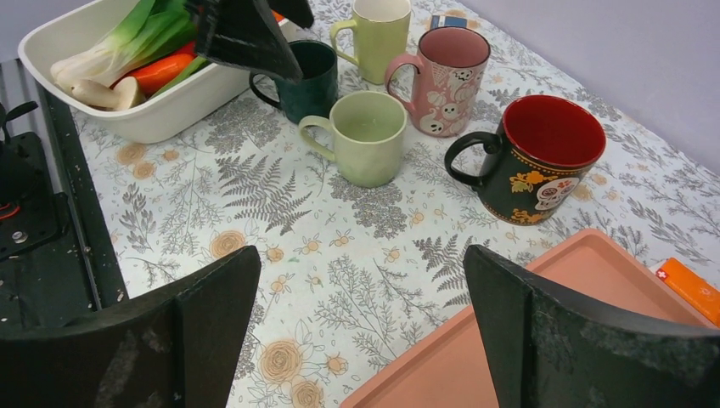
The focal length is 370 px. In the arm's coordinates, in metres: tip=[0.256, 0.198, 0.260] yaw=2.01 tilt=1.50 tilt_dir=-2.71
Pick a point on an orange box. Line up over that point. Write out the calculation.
Orange box: pixel (696, 291)
Where the gripper would land: (358, 379)
Offset right in the picture ≈ 0.336 m
Offset up in the picture ≈ 0.072 m
Picture right, in the arm's axes = (cos(yaw), sin(yaw)) = (cos(2.01), sin(2.01)) = (-0.425, 0.905)
Picture up, in the arm's axes = (-sin(yaw), cos(yaw)) = (-0.905, -0.425)
Move = offset right × picture right + offset up × picture up = 0.336 × (-0.425, 0.905) + 0.072 × (-0.905, -0.425) = (-0.208, 0.273) m
New position = tip + move = (0.256, 0.198) + (-0.208, 0.273) = (0.048, 0.471) m
Length of the move = √((-0.208)² + 0.273²) = 0.343 m
Already lined up (within 0.02 m)? 0.343 ≥ 0.02, so no
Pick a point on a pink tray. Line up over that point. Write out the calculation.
Pink tray: pixel (438, 374)
Where the gripper would land: (358, 379)
Offset right in the picture ≈ 0.074 m
Offset up in the picture ≈ 0.002 m
Picture right, in the arm's axes = (cos(yaw), sin(yaw)) = (cos(2.01), sin(2.01)) = (-0.425, 0.905)
Picture up, in the arm's axes = (-sin(yaw), cos(yaw)) = (-0.905, -0.425)
Move = offset right × picture right + offset up × picture up = 0.074 × (-0.425, 0.905) + 0.002 × (-0.905, -0.425) = (-0.033, 0.066) m
New position = tip + move = (0.256, 0.198) + (-0.033, 0.066) = (0.223, 0.264) m
Length of the move = √((-0.033)² + 0.066²) = 0.074 m
Already lined up (within 0.02 m)? 0.074 ≥ 0.02, so no
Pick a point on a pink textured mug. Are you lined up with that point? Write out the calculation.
Pink textured mug: pixel (443, 46)
Where the gripper would land: (358, 379)
Offset right in the picture ≈ 0.108 m
Offset up in the picture ≈ 0.375 m
Picture right, in the arm's axes = (cos(yaw), sin(yaw)) = (cos(2.01), sin(2.01)) = (-0.425, 0.905)
Picture up, in the arm's axes = (-sin(yaw), cos(yaw)) = (-0.905, -0.425)
Move = offset right × picture right + offset up × picture up = 0.108 × (-0.425, 0.905) + 0.375 × (-0.905, -0.425) = (-0.385, -0.062) m
New position = tip + move = (0.256, 0.198) + (-0.385, -0.062) = (-0.129, 0.136) m
Length of the move = √((-0.385)² + (-0.062)²) = 0.390 m
Lined up (within 0.02 m)? 0.390 ≥ 0.02, so no
